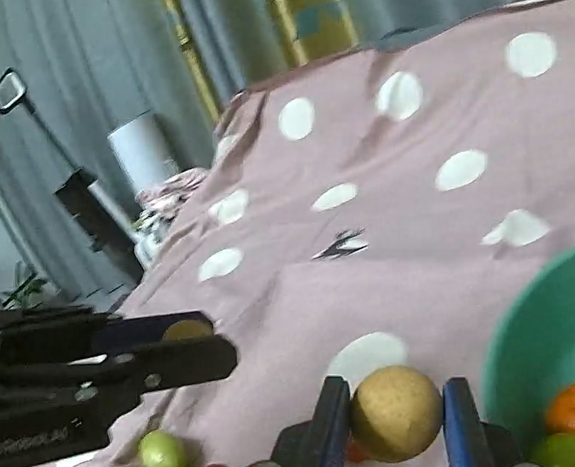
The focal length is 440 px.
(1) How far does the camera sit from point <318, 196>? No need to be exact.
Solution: Roughly 27 inches
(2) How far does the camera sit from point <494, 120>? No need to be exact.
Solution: Roughly 20 inches
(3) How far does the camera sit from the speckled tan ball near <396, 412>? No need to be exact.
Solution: Roughly 4 inches
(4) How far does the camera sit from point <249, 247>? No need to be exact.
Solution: Roughly 25 inches
